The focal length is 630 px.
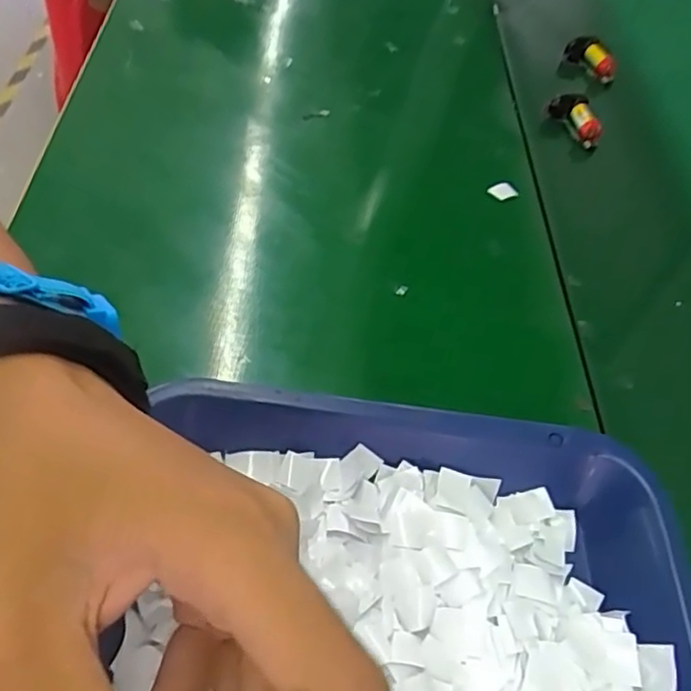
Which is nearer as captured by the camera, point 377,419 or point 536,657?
point 536,657

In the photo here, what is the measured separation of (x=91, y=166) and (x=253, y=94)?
0.124m

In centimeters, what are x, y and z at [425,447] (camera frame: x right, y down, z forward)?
(3.8, 4.8, 29.7)

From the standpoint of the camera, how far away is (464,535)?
0.911ft

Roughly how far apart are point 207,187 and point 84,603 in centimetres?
32.5

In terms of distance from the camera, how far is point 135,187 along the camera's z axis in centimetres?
43.2

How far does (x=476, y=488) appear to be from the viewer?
11.65 inches

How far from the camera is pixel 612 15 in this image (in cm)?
90.8

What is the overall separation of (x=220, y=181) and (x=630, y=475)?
0.300 metres

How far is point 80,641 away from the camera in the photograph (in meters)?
0.137

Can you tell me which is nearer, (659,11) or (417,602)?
(417,602)

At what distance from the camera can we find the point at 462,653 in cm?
25.5

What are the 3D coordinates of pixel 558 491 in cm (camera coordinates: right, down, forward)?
(10.2, 7.0, 30.6)

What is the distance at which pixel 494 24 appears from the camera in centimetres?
61.0

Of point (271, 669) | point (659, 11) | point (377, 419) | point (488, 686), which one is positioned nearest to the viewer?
point (271, 669)

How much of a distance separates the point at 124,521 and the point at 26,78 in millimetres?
1961

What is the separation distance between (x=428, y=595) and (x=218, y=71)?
1.308 feet

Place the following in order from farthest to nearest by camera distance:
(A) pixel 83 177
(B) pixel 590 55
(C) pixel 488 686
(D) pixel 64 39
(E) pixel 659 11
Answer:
(D) pixel 64 39 > (E) pixel 659 11 > (B) pixel 590 55 > (A) pixel 83 177 > (C) pixel 488 686

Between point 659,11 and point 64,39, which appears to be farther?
point 64,39

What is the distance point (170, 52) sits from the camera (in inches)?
19.37

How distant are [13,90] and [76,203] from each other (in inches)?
61.46

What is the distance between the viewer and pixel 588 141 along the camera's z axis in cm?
50.9

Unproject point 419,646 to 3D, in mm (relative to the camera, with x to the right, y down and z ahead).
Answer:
(30, 121, 254)
